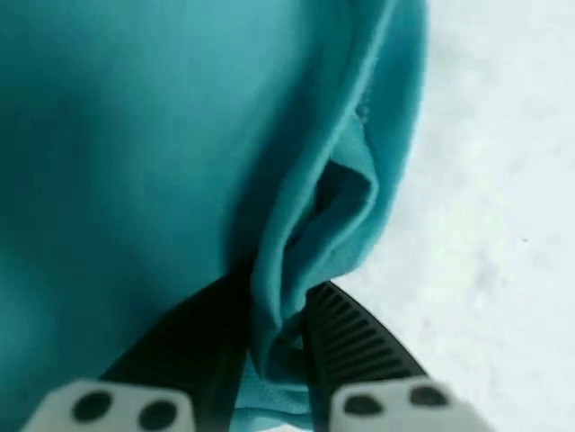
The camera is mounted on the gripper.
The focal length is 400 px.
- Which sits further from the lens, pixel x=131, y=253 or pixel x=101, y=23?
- Pixel x=131, y=253.
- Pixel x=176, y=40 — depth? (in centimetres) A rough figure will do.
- Approx. 10 cm.
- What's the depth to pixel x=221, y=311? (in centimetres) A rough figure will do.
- Approx. 11 cm.
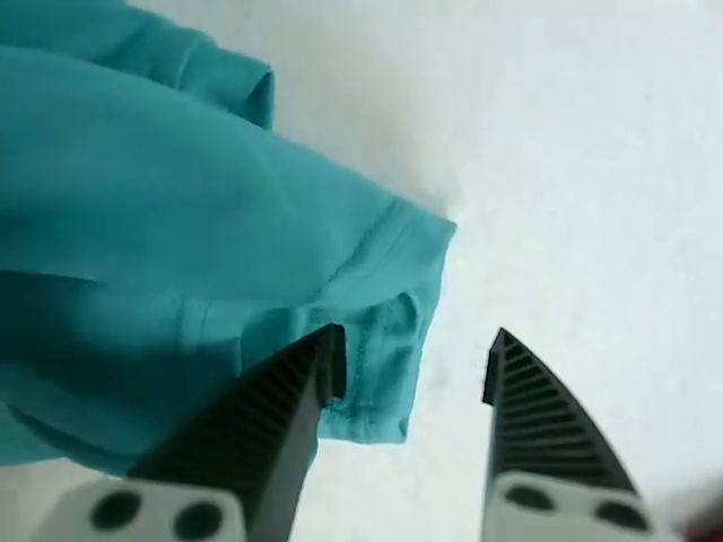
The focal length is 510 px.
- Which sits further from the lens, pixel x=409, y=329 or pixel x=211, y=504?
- Pixel x=409, y=329.
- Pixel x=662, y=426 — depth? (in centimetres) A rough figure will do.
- Approx. 19 cm.
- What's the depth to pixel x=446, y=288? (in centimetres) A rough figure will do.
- Approx. 17 cm.
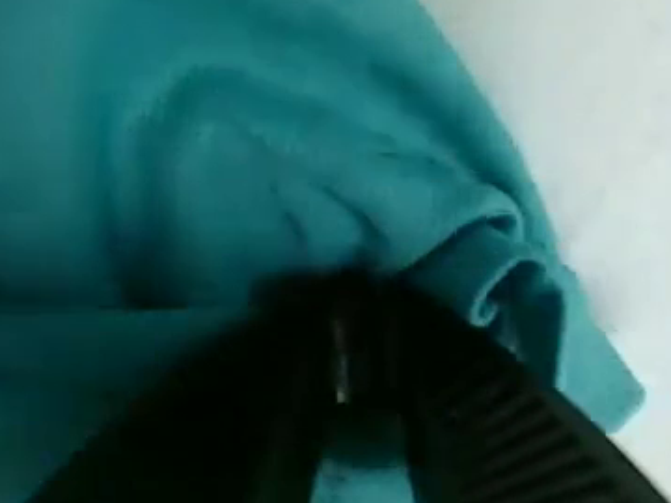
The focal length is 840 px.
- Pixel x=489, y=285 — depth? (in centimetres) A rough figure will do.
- Approx. 13 cm.
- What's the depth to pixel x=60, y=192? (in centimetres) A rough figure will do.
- Approx. 12 cm.
